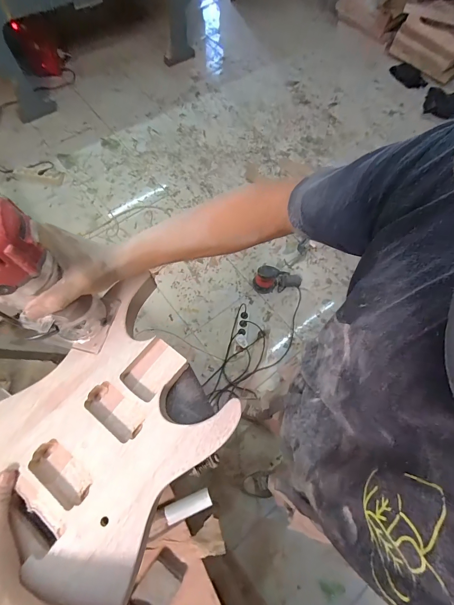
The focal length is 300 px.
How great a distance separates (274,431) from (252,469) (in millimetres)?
175

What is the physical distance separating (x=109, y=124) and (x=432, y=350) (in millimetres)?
2257

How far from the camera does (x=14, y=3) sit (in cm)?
152.4

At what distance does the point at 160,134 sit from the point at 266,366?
1634 mm

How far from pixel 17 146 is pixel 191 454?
7.811 ft

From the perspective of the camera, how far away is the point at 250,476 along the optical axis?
1.22 meters

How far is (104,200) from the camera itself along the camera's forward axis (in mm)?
1750

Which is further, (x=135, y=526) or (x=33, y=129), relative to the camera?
(x=33, y=129)

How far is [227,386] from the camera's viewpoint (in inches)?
54.42

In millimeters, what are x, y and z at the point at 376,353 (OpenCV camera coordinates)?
(125, 43, 249)

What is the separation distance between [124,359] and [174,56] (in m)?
2.41

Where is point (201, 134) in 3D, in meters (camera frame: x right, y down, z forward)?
(-0.167, -1.116, 1.981)

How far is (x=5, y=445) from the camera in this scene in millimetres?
365

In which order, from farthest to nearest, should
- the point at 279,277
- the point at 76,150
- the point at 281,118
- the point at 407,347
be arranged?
the point at 281,118
the point at 76,150
the point at 279,277
the point at 407,347

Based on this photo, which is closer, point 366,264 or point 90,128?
point 366,264

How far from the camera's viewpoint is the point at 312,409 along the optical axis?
17.43 inches

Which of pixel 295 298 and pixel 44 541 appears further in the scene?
pixel 295 298

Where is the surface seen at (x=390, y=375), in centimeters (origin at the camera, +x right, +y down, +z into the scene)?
(12.7, 5.6, 23.0)

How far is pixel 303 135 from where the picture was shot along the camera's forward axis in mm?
2049

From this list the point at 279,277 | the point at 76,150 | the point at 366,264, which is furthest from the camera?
the point at 76,150

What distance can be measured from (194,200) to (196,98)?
2.924ft

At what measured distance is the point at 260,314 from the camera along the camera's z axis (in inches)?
59.90

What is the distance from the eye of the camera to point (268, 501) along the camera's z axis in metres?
1.18
